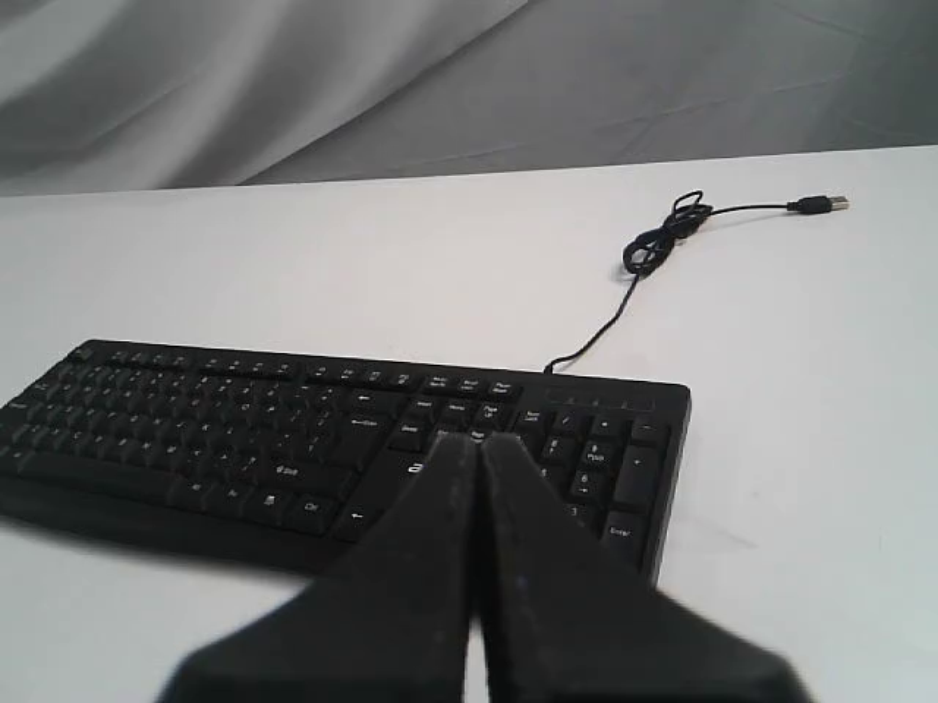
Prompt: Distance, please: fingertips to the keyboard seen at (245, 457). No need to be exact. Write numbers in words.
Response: Two hundred ninety-seven millimetres.

